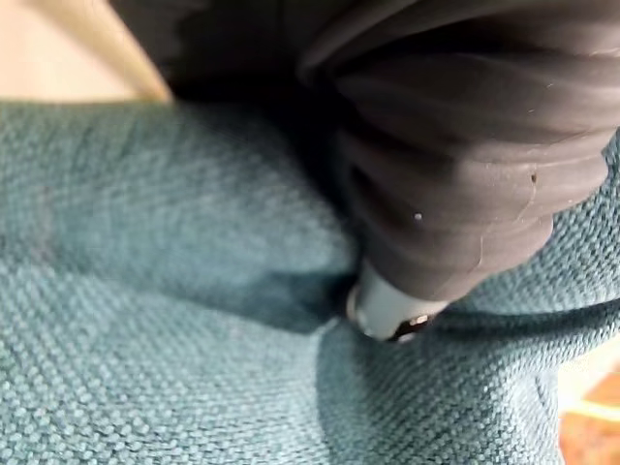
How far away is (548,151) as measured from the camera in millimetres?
63

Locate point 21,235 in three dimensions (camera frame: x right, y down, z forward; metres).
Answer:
(-0.080, -0.004, 0.082)

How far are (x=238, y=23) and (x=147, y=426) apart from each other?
0.377ft

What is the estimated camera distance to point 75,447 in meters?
0.07

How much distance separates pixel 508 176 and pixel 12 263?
120 mm

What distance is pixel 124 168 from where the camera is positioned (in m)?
0.10

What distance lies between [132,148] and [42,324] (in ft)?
0.17

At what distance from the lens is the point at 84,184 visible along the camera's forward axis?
3.70 inches

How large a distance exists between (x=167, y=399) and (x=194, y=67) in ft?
0.34

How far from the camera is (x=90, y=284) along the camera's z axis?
8.0 centimetres

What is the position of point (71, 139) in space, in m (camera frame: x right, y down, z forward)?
(-0.065, -0.029, 0.080)

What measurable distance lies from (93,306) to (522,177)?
106 mm

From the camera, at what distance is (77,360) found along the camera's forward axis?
71 mm

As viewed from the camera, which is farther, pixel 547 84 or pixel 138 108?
pixel 138 108

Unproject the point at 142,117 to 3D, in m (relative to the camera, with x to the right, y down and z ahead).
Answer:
(-0.049, -0.037, 0.086)

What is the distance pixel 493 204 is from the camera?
6.6cm

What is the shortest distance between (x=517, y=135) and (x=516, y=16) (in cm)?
2.0

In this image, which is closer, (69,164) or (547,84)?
(547,84)

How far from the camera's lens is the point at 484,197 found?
66 millimetres

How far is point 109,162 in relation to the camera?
90 millimetres
